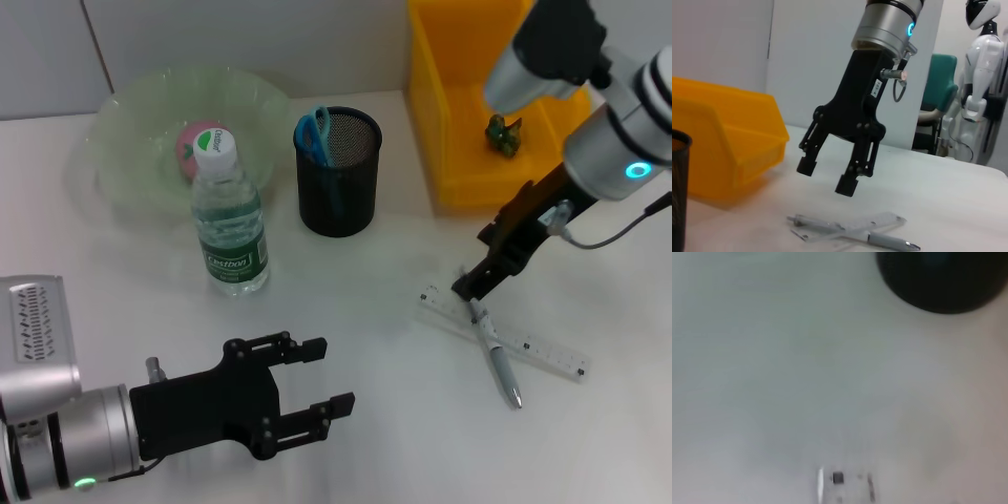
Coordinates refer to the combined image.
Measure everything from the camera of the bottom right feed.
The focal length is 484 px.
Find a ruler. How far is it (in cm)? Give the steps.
Position in the image: (848, 486)
Endpoints: (818, 487), (875, 487)
Size in the image = 875 - 818 = 57 px
Actual size: about 2.9 cm
Depth = focal length * actual size / size in the image = 484 * 2.9 / 57 = 24.6 cm
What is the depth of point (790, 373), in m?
0.275
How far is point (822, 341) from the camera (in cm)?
28.1
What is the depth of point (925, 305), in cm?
27.7
